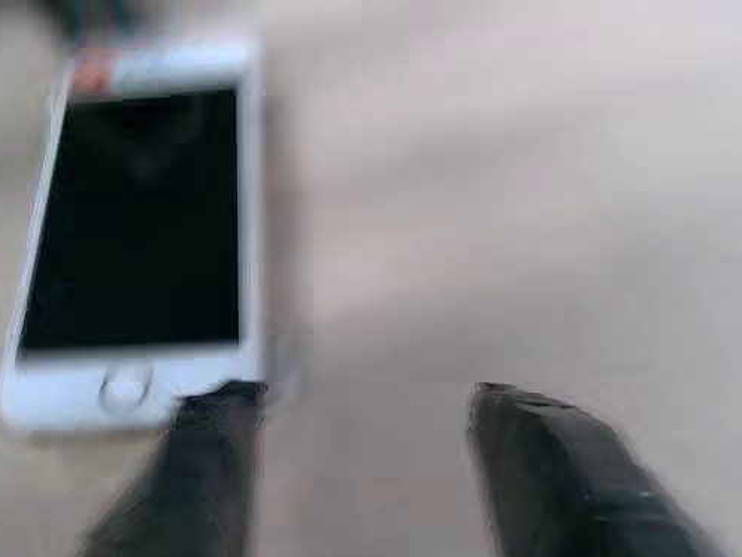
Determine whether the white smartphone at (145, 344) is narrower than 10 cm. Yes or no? yes
